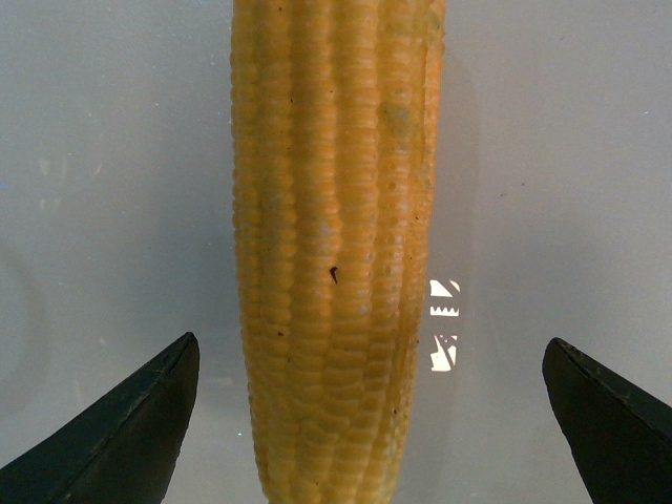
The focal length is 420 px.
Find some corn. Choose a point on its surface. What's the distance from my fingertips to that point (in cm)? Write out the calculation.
Where the fingertips would meet: at (369, 350), depth: about 10.0 cm
Corn: at (334, 89), depth: about 7.7 cm
Forward = object depth - fingertip depth = 7.7 - 10.0 = -2.3 cm
Right of the fingertips: about -0.8 cm
Down from the fingertips: about -5.3 cm
Straight-line distance = sqrt(forward^2 + right^2 + down^2) = sqrt((-2.3)^2 + (-0.8)^2 + (-5.3)^2) = 5.8 cm
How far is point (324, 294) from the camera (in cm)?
8.3
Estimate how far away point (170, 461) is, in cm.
8.8
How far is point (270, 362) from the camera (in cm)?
9.0
